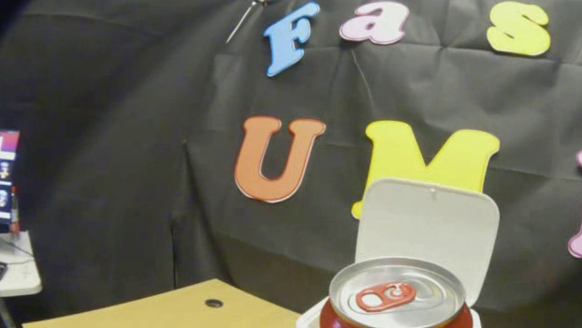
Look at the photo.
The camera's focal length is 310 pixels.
Is point (225, 203) nearer to the camera than point (398, 152), or the other way round? Tell me briefly. Looks like point (398, 152).
Point (177, 216) or point (524, 316), which one's closer? Tell me briefly. Point (524, 316) is closer to the camera.
From this vantage point, how far off is point (473, 13), in centimetres? Roughly is fine. Tell me briefly. 72 centimeters.
In terms of depth, which comes first from the camera: point (203, 192) or point (531, 145)? Tell me briefly. Point (531, 145) sits closer.
Measure the straight-line distance from point (177, 216) to point (398, 152). Report lengths in centimetres. Roughly is fine. Tell me briefly. Around 88 centimeters.
